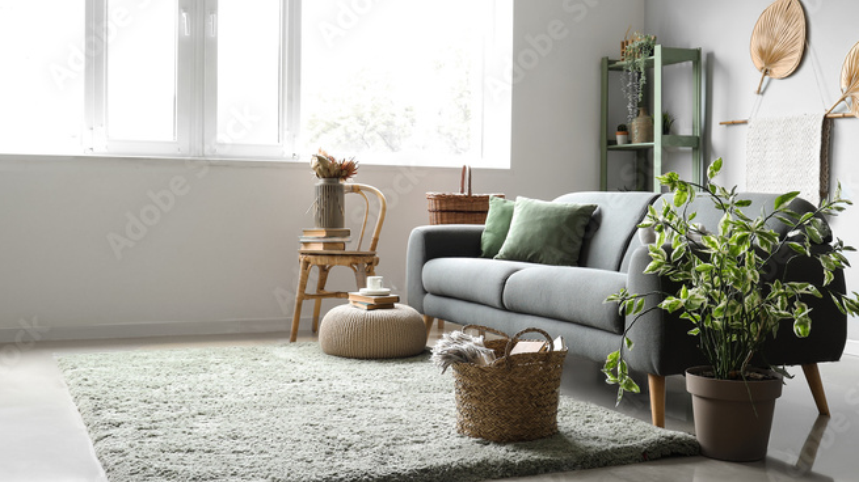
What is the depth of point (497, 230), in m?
4.816
